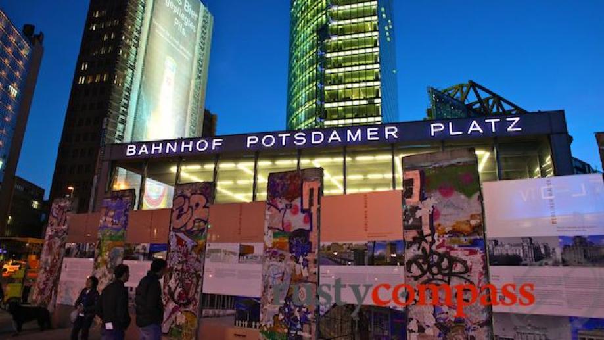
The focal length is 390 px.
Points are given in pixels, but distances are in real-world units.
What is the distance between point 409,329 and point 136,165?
13.7m

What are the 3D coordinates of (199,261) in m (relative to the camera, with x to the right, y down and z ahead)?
(-2.74, 2.44, 10.29)

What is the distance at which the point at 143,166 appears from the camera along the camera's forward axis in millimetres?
16250

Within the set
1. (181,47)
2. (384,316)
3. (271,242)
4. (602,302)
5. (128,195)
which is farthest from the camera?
(181,47)

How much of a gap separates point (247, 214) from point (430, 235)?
15.3 ft

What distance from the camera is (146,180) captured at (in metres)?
17.3

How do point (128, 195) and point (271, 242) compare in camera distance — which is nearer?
point (271, 242)

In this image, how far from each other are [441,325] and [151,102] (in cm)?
6236

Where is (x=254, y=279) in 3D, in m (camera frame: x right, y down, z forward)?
(-1.16, 2.67, 9.43)

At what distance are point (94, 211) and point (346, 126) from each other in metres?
11.2

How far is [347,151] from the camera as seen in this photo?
1438cm

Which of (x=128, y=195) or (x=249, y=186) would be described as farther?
(x=249, y=186)

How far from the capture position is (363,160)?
49.2 ft

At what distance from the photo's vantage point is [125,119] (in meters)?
68.4

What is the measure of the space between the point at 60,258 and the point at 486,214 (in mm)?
13518

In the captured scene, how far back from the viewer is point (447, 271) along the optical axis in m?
7.15

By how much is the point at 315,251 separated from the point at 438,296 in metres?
2.79

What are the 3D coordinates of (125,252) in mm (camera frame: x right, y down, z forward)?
(-5382, 2521, 11727)

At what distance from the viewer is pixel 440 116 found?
29438 millimetres

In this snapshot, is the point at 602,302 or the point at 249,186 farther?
the point at 249,186

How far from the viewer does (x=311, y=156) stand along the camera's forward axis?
14.8 metres

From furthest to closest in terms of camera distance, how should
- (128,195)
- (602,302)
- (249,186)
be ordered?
(249,186) → (128,195) → (602,302)

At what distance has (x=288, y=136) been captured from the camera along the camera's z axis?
46.8ft
